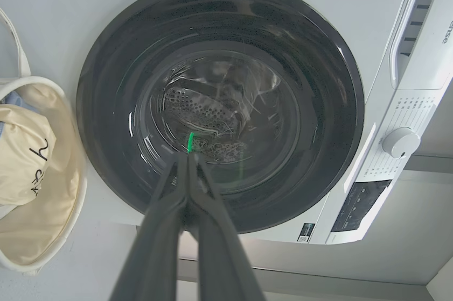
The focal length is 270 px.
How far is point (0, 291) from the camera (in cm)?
61.9
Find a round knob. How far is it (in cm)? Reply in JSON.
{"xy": [400, 143], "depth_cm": 46.2}
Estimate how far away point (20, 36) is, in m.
0.44
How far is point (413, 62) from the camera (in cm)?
39.9
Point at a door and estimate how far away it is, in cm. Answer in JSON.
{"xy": [222, 105], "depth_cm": 51.3}
